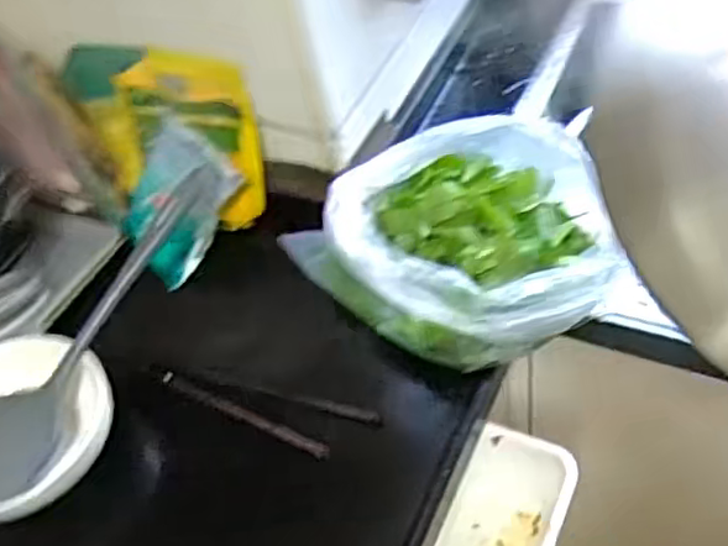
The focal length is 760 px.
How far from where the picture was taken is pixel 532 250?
61.8 centimetres

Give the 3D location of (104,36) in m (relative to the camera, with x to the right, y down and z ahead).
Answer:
(-0.231, -0.216, 0.752)

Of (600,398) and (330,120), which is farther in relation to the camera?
(600,398)

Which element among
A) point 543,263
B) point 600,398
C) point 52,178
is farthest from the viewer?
point 600,398

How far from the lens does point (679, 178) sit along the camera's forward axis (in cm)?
37.4

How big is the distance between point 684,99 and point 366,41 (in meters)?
0.402

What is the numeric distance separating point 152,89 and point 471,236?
32.7cm

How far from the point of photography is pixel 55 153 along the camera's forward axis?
0.774 m

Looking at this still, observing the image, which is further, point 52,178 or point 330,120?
point 52,178

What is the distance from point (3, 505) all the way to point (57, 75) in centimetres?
38.5

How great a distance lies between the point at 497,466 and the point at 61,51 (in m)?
0.569

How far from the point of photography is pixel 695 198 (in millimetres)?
372

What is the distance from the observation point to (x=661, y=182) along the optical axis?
37.9 cm

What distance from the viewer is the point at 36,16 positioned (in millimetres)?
759

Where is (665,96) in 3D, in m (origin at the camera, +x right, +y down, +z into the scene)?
(0.153, -0.089, 0.369)

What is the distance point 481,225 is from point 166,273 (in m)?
0.312

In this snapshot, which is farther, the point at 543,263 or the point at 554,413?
the point at 554,413

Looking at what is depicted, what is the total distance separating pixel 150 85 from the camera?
29.05 inches

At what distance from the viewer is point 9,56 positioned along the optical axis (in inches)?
28.52

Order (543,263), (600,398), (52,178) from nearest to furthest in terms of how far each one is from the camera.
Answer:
(543,263) < (52,178) < (600,398)

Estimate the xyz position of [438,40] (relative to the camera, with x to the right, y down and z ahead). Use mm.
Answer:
(84, -252, 831)

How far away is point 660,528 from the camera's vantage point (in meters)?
1.149

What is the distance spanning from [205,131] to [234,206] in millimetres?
76
